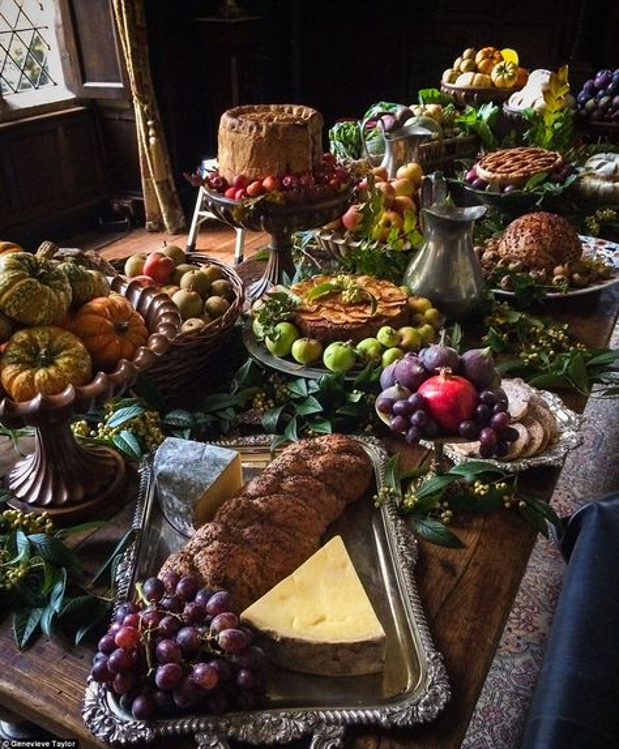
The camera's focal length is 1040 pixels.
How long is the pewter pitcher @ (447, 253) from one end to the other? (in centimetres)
26.4 centimetres
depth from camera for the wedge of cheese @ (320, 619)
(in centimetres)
118.4 centimetres
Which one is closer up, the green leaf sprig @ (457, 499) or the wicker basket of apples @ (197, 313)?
the green leaf sprig
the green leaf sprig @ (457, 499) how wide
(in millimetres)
115 millimetres
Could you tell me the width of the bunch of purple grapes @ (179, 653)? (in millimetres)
180 millimetres
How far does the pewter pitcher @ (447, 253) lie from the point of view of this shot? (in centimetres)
183.7 centimetres
